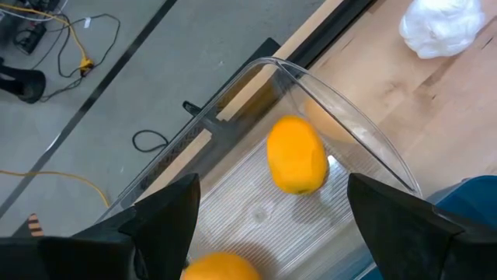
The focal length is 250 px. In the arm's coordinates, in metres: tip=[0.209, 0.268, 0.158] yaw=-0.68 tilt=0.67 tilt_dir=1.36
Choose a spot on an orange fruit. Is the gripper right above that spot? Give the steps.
Orange fruit: at (297, 162)
Where the gripper would land: (315, 196)
Gap right in the picture ≈ -0.007 m
Gap up in the picture ≈ 0.028 m
Picture right, in the arm's axes = (cos(yaw), sin(yaw)) = (cos(-0.68), sin(-0.68)) = (0.778, -0.629)
Picture up, in the arm's axes = (-sin(yaw), cos(yaw)) = (0.629, 0.778)
Move = gap right · picture right + gap up · picture up = -0.007 · (0.778, -0.629) + 0.028 · (0.629, 0.778) = (0.012, 0.026) m
Goal = tip + move = (0.209, 0.268) + (0.012, 0.026) = (0.221, 0.294) m
Distance to move = √(0.012² + 0.026²) = 0.029 m
Lined up (within 0.02 m)? 0.029 ≥ 0.02, so no
